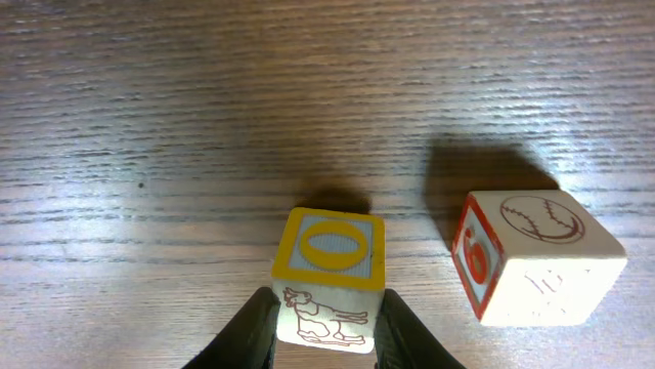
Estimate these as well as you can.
Q1. Depth check: which is nearer the camera, the spot at (x=359, y=69) or the spot at (x=32, y=218)?
A1. The spot at (x=359, y=69).

Q2. Which one's nearer, the spot at (x=284, y=329) or the spot at (x=191, y=248)?
A2. The spot at (x=284, y=329).

Q3. The spot at (x=211, y=83) — depth (inches)? No need to be exact.
A3. 3 inches.

Q4. what is distance of the spot at (x=322, y=326) to the camera
Report lengths in inches. No need to be exact.
A4. 4 inches.

Q5. What distance separates the spot at (x=80, y=313) from the camera (inches)? No need to be exact.
A5. 6 inches.

